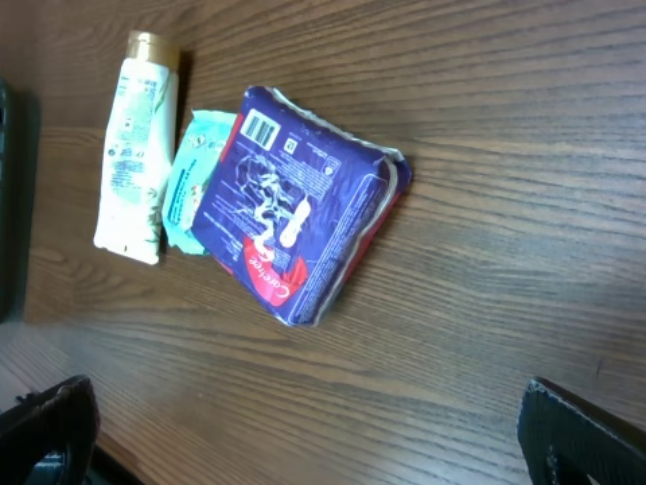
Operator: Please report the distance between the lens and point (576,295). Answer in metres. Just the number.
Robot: 0.246
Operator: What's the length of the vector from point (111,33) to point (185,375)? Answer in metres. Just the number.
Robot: 0.397
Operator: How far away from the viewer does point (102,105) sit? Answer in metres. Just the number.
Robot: 0.500
